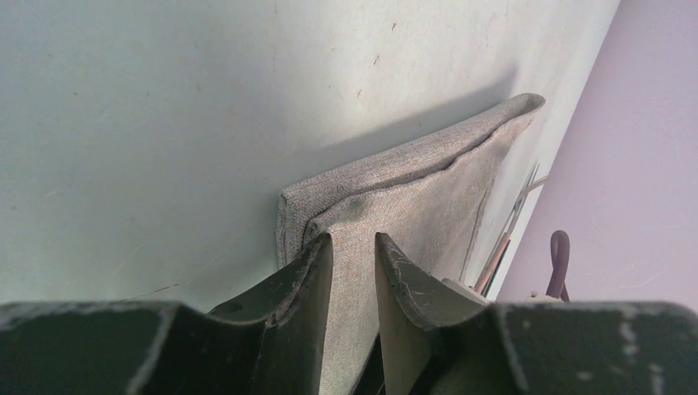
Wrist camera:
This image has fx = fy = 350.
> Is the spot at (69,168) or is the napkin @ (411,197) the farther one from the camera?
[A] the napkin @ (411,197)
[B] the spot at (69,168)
A
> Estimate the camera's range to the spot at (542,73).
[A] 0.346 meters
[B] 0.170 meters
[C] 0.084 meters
A
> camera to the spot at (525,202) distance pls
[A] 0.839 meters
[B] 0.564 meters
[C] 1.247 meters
B
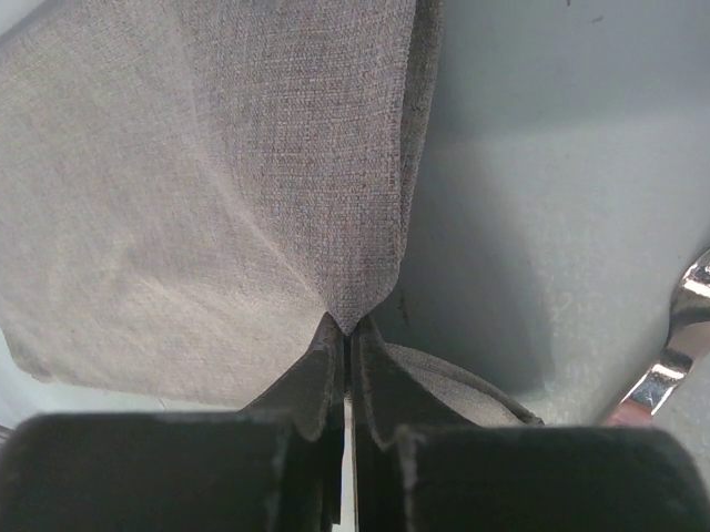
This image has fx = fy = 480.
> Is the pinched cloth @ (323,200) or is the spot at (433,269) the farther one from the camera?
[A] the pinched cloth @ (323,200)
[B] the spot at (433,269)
B
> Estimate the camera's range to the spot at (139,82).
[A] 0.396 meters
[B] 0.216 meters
B
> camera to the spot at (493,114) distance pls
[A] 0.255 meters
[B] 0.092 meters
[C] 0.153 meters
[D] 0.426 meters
C
